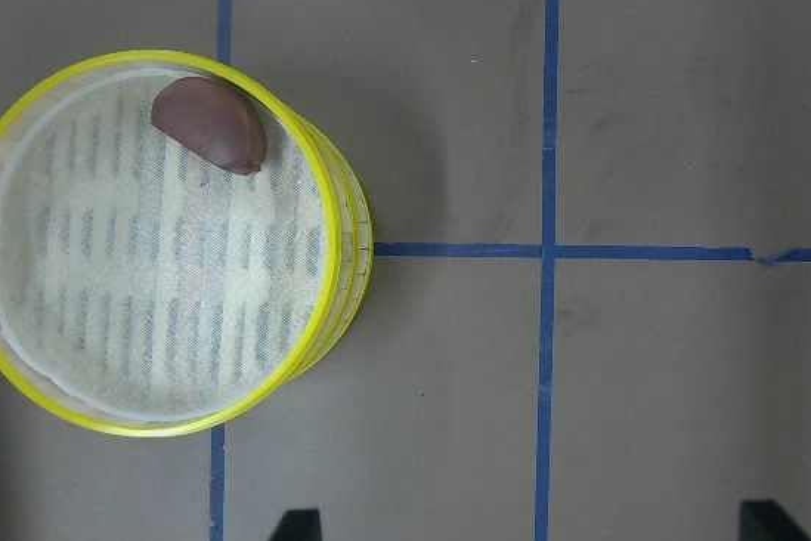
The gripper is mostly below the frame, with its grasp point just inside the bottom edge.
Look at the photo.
> The steamer at (x=349, y=257) within 12 cm of the fingers' ends? Answer yes or no.
no
